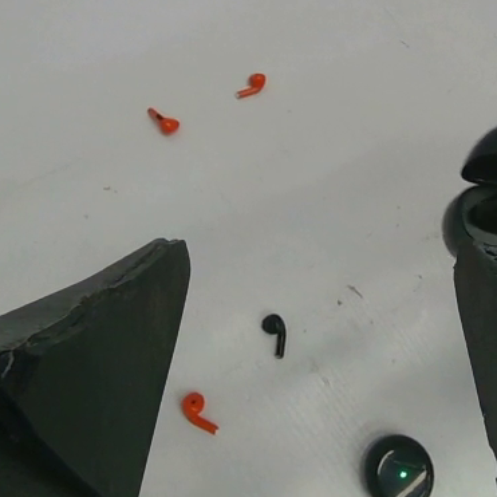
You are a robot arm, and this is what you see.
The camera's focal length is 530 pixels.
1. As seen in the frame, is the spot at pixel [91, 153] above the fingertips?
yes
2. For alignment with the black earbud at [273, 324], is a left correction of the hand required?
yes
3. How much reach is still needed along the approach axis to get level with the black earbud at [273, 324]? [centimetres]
about 9.1 centimetres
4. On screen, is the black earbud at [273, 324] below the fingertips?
yes
